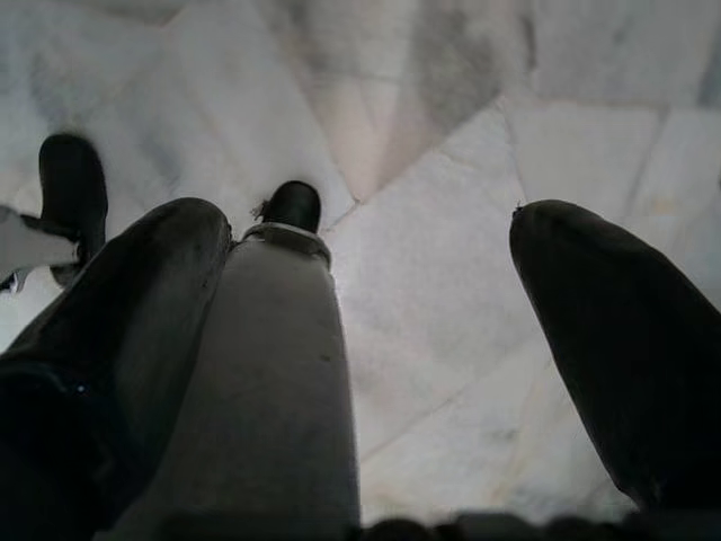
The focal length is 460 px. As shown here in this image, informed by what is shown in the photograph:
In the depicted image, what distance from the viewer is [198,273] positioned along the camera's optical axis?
83mm

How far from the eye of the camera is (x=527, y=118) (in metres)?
0.57

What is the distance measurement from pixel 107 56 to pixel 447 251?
0.46 metres

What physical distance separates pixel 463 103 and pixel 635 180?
264 millimetres

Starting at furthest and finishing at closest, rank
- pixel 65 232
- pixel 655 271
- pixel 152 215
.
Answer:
pixel 65 232
pixel 152 215
pixel 655 271

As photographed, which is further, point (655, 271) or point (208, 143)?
point (208, 143)

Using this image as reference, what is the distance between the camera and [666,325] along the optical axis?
0.06 metres

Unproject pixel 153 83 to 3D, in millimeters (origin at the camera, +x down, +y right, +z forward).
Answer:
(-202, -233, 513)

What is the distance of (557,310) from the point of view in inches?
3.31

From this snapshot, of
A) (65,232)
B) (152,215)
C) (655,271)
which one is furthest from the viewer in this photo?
(65,232)

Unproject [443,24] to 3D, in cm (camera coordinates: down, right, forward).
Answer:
(-28.2, 9.8, 53.7)

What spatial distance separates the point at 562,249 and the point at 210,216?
0.07 m

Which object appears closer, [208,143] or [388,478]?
[208,143]

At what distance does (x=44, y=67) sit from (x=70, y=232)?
182 millimetres

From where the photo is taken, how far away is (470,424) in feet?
2.23

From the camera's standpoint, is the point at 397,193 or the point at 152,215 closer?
the point at 152,215

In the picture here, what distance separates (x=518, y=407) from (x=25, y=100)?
2.455 ft

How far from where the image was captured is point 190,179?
544 millimetres

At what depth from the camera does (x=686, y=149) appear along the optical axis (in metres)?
0.61

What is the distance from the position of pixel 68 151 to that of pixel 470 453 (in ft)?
2.20

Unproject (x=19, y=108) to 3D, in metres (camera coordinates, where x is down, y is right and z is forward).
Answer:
(-0.171, -0.378, 0.506)

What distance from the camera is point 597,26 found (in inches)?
22.00

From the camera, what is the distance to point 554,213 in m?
0.09
